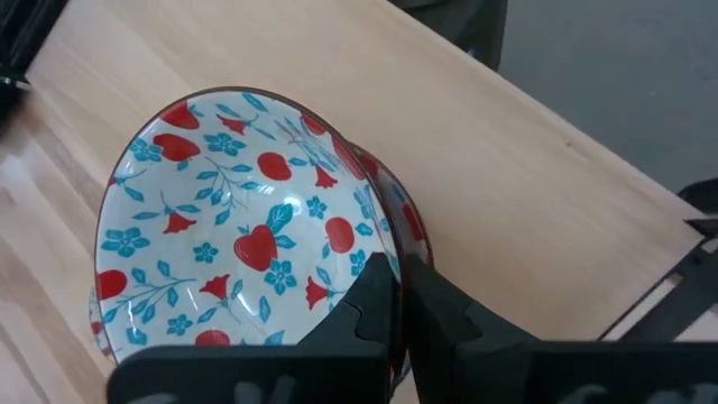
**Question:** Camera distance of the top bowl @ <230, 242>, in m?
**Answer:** Approx. 0.149 m.

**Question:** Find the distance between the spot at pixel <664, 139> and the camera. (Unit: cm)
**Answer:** Approx. 103.4 cm.

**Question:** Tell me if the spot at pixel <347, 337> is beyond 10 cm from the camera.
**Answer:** No.

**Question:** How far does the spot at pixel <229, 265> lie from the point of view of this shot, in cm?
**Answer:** Approx. 14.8 cm.

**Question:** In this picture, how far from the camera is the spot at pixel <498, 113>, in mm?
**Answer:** Approx. 173 mm.

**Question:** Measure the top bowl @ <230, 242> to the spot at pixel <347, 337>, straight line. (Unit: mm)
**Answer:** Approx. 102 mm.

